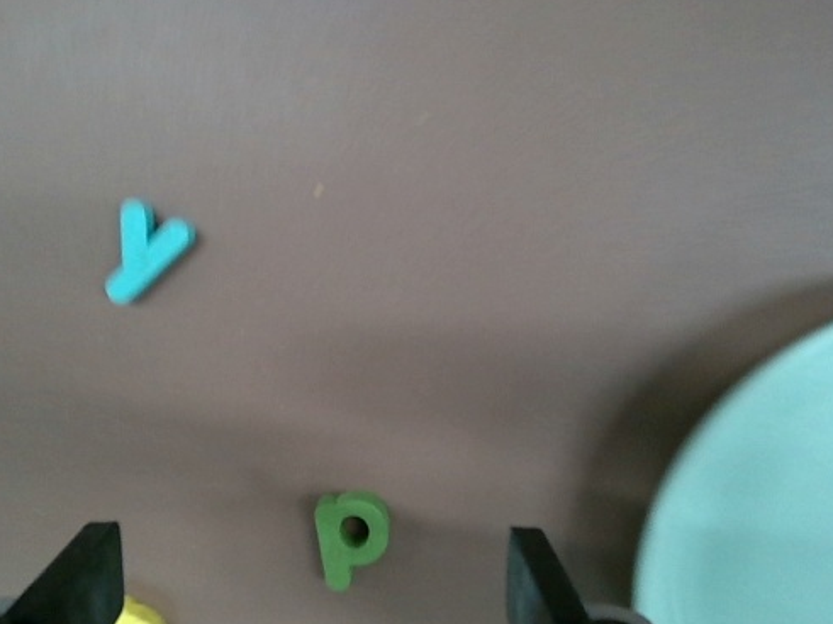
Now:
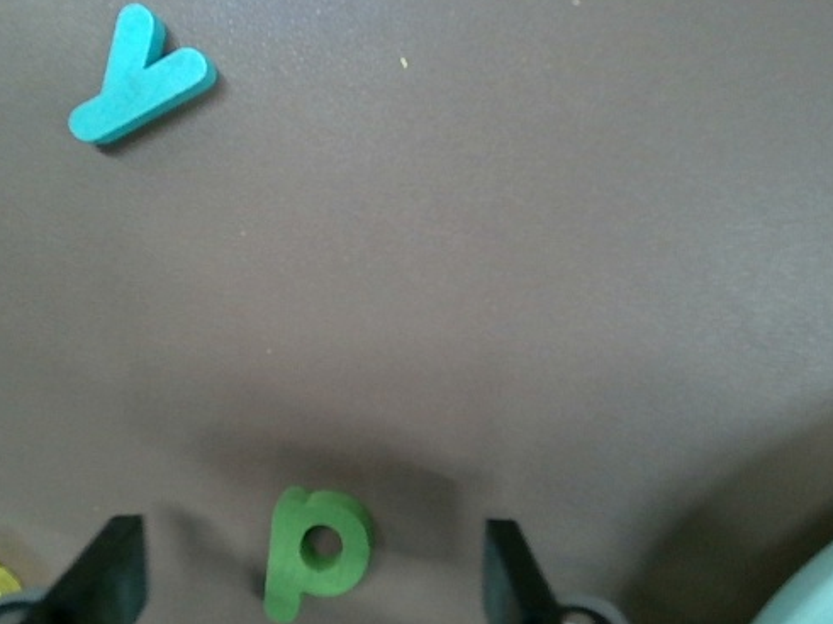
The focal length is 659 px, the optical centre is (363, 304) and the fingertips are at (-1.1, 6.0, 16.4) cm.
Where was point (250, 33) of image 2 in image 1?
[211, 200]
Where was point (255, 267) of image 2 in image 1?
[256, 352]
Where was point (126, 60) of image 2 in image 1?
[133, 239]
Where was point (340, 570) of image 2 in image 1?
[371, 545]
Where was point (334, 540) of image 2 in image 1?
[361, 524]
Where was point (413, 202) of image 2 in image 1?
[351, 280]
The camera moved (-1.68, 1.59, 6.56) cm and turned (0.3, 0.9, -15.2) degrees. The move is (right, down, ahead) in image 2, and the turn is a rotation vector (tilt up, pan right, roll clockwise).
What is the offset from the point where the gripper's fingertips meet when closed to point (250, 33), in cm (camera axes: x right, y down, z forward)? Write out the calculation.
Match in image 1: (211, 200)
Lens distortion: small
Corrected for the turn = (211, 200) rotated by (-0.3, -0.9, 15.2) degrees = (233, 165)
Shift in y = 165 - 33 = 132 px
Pixels from centre = 165 - 304 = -139 px
Depth = (focal length * move down - pixels from centre * move ahead) / shift = (659 * 1.59 - (-139) * 6.56) / 132 = (1047.81 - (-911.84)) / 132 = 1959.65 / 132 = 14.8 cm
Right of the camera = (x - centre x) * depth / focal length = (250 - 363) * 14.8 / 659 = -2.5 cm
Down from the camera = (y - centre y) * depth / focal length = (33 - 304) * 14.8 / 659 = -6.1 cm
From the fingertips = (right, down, depth) - fingertips = (-2.5, -6.1, 14.8) - (-1.1, 6.0, 16.4) = (-1.4, -12.1, -1.6) cm
Would closing now pinch that exact spot? no
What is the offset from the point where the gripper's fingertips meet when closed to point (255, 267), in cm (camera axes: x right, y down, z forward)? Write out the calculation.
Match in image 1: (256, 352)
Lens distortion: small
Corrected for the turn = (256, 352) rotated by (-0.3, -0.9, 15.2) degrees = (236, 324)
Shift in y = 324 - 267 = 57 px
Pixels from centre = 324 - 304 = 20 px
Depth = (focal length * move down - pixels from centre * move ahead) / shift = (659 * 1.59 - 20 * 6.56) / 57 = (1047.81 - 131.2) / 57 = 916.61 / 57 = 16.1 cm
Right of the camera = (x - centre x) * depth / focal length = (255 - 363) * 16.1 / 659 = -2.6 cm
Down from the camera = (y - centre y) * depth / focal length = (267 - 304) * 16.1 / 659 = -0.9 cm
From the fingertips = (right, down, depth) - fingertips = (-2.6, -0.9, 16.1) - (-1.1, 6.0, 16.4) = (-1.5, -6.9, -0.3) cm
Would closing now pinch that exact spot? no
